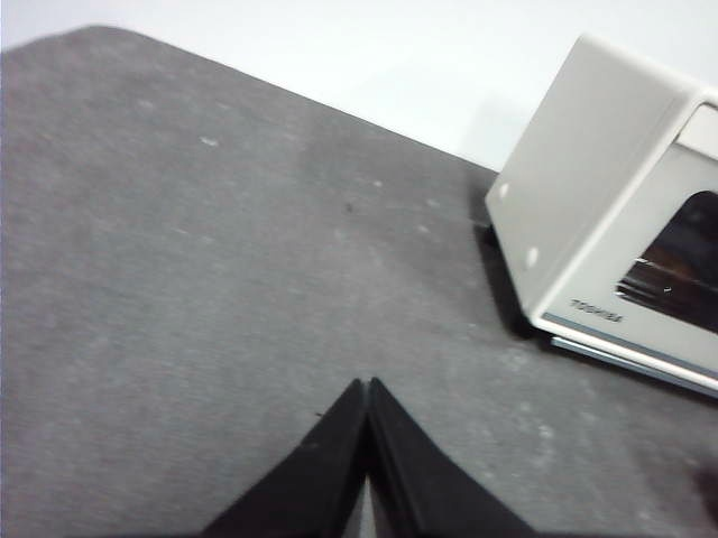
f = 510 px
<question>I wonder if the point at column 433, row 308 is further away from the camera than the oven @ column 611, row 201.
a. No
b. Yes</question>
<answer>b</answer>
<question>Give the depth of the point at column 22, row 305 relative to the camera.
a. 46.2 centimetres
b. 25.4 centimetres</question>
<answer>b</answer>
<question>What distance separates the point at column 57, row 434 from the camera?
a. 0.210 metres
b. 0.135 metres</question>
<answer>a</answer>
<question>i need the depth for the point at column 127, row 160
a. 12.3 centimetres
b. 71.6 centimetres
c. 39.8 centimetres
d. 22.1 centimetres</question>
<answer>c</answer>
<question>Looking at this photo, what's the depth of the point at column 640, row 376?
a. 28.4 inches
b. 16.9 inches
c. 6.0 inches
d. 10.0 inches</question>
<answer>b</answer>
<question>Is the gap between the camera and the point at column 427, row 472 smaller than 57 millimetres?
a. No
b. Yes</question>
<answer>a</answer>
